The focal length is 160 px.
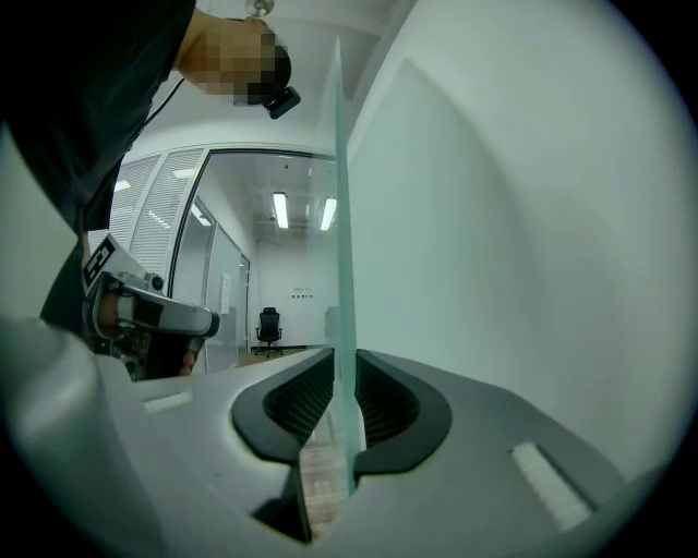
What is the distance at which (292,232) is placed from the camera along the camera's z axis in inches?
152.93

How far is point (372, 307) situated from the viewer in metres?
0.693

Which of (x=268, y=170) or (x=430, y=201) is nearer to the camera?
(x=430, y=201)

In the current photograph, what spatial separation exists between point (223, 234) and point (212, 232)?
0.330 metres

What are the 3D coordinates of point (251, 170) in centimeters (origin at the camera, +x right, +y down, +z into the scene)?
(-162.7, -173.2, 222.0)

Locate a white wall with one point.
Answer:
(525, 219)

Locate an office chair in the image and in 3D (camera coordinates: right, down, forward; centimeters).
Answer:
(267, 325), at (-169.5, 104.6, 312.5)

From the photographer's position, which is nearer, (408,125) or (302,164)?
(408,125)

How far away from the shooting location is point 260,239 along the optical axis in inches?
143.21

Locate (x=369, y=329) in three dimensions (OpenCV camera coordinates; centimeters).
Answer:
(8.8, 24.7, 71.5)

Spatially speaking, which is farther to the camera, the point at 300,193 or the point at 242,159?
the point at 300,193

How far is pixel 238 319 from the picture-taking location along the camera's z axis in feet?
8.346

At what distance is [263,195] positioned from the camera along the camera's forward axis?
279.1cm

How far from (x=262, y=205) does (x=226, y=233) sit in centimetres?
132.1

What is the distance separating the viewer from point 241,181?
231.0 centimetres

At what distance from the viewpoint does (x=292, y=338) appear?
348.7cm

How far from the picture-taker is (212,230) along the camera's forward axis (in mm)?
1615

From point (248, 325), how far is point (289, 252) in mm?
1904

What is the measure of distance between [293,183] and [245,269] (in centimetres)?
197.0
